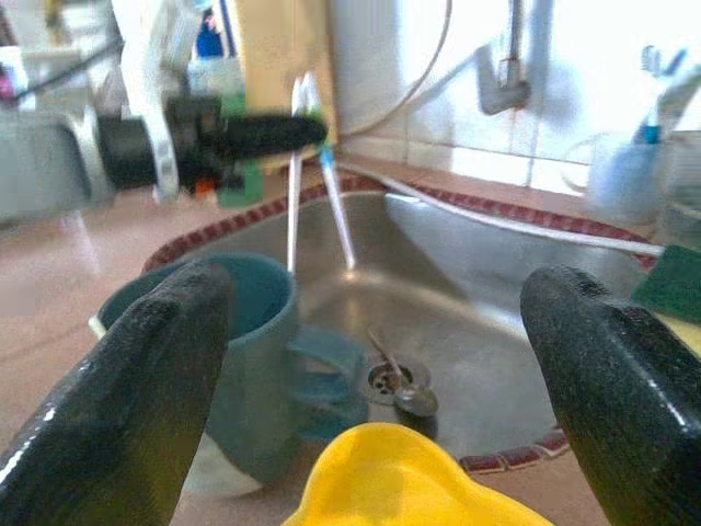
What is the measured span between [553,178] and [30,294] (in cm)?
55.4

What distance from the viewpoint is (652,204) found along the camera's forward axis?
39.7 cm

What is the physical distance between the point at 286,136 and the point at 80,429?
0.852 ft

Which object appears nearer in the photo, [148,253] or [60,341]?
[60,341]

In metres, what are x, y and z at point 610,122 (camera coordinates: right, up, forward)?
(0.266, 0.139, 0.450)

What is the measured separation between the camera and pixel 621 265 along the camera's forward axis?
388mm

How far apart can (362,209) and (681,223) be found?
1.178ft

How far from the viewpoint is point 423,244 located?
0.577 m

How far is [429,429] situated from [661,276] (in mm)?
241

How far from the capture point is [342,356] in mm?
189

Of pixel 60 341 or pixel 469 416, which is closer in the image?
pixel 60 341

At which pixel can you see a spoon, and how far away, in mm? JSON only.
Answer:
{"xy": [404, 384], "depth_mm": 473}

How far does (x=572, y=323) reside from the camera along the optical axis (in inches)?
3.05

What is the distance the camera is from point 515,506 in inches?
5.37

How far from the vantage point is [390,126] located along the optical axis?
0.648m

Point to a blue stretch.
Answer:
[330, 181]

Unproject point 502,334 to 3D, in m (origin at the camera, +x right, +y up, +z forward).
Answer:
(0.179, -0.092, 0.523)

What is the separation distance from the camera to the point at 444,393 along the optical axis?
1.523 ft
